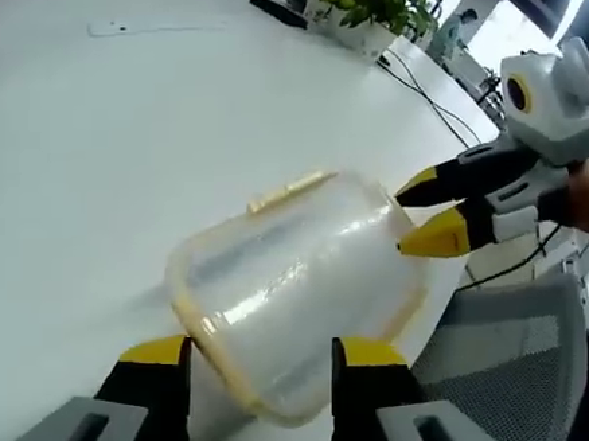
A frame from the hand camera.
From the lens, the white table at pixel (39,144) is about 173 millimeters away.
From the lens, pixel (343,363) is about 91 millimeters away.
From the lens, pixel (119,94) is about 242 millimeters away.
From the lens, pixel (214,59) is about 351 millimeters away.
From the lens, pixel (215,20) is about 438 millimeters away.
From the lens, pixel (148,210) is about 199 millimeters away.
